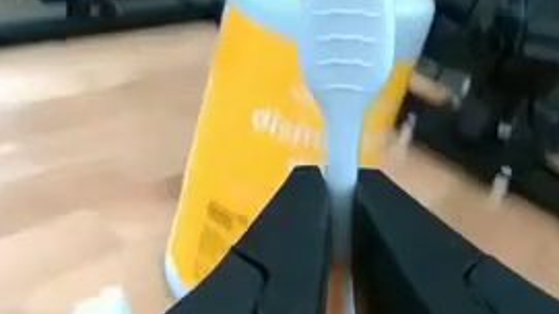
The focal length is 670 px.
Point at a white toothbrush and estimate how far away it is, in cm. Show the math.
Position in the image: (349, 29)
Opposite edges: (304, 76), (388, 76)
Span in the image = 388 - 304 = 84 px
Actual span ≈ 1.3 cm
Distance from the camera = focal length · actual span / span in the image = 670 · 1.3 / 84 = 10.4 cm
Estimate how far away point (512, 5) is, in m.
0.620
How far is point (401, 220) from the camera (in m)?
0.085
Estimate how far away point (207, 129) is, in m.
0.365
